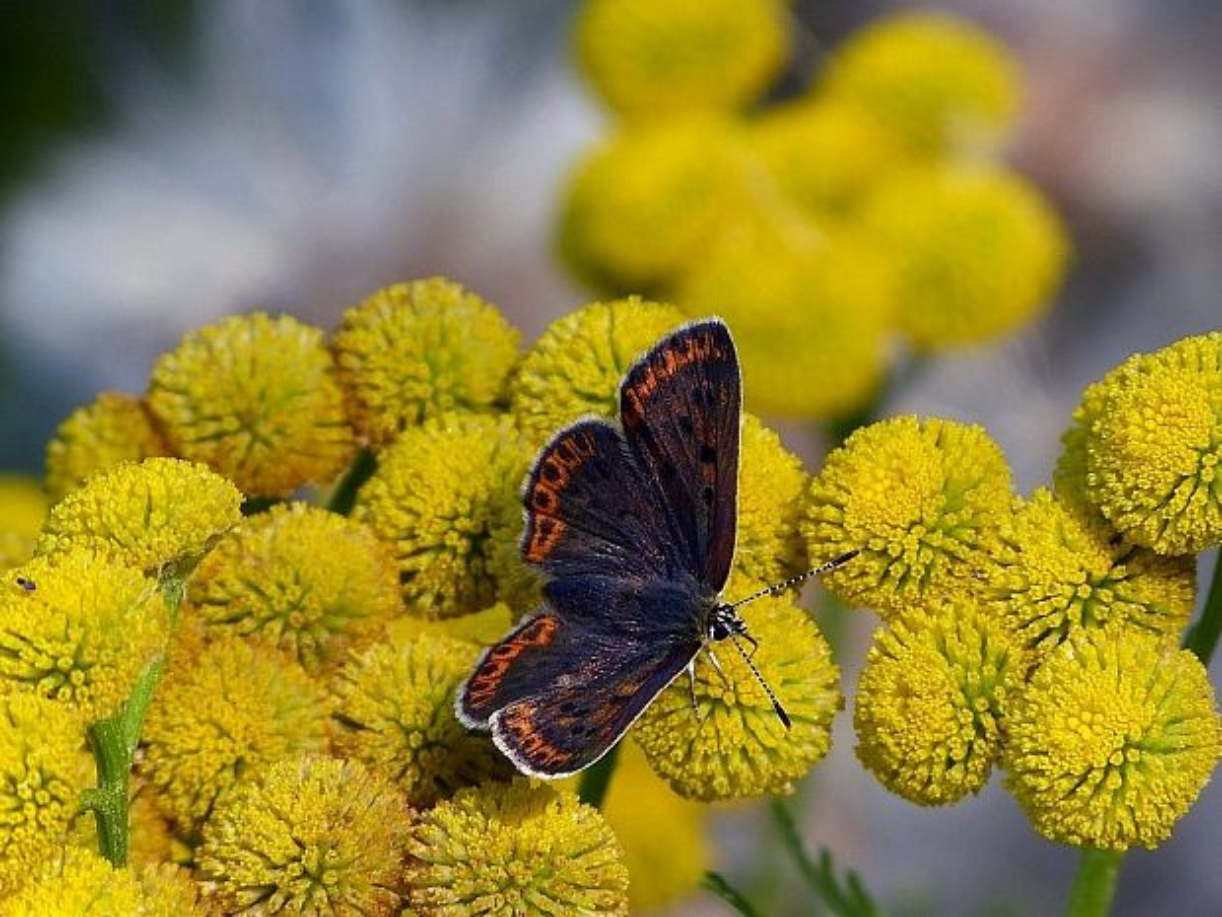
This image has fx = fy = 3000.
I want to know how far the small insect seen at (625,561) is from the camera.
14.7 centimeters

